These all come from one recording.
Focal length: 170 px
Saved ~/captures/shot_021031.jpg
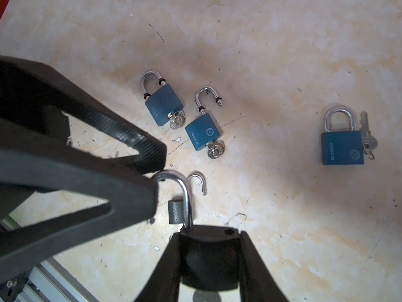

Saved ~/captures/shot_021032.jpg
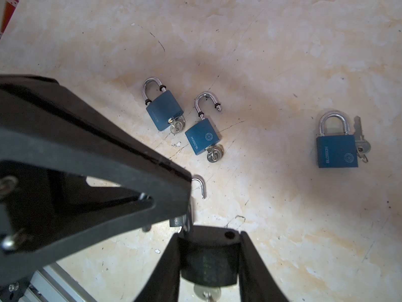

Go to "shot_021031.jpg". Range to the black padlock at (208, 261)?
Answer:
About 0.084 meters.
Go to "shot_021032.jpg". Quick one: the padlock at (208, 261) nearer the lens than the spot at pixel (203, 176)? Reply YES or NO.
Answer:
YES.
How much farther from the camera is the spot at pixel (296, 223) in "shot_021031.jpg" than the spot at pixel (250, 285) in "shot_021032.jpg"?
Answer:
0.133 meters.
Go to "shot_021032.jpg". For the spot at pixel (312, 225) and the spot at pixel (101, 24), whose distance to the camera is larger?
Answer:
The spot at pixel (101, 24).
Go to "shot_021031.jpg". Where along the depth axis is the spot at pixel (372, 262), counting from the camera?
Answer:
About 0.172 meters.
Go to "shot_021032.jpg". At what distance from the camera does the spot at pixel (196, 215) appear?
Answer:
About 0.231 meters.
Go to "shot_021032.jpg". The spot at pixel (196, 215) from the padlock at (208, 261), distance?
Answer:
About 0.150 meters.
